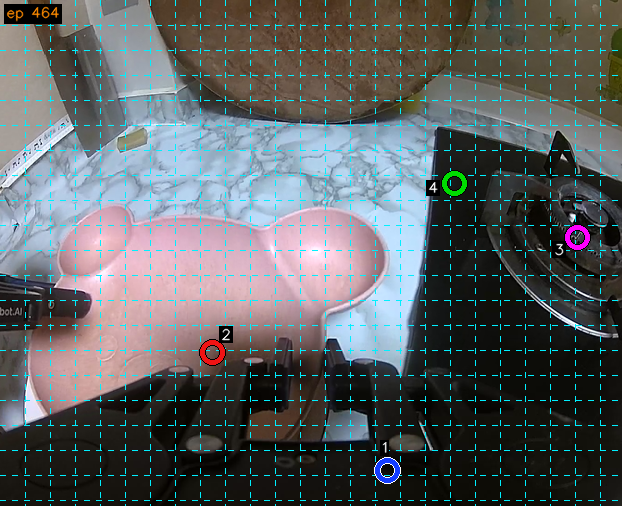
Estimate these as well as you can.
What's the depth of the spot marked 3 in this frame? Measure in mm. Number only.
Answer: 208
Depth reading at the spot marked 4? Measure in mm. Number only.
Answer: 319
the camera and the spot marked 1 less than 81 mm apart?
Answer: yes
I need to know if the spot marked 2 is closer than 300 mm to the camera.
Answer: yes
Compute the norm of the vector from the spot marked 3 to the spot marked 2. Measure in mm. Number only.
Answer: 267
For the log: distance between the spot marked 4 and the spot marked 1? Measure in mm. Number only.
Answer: 317
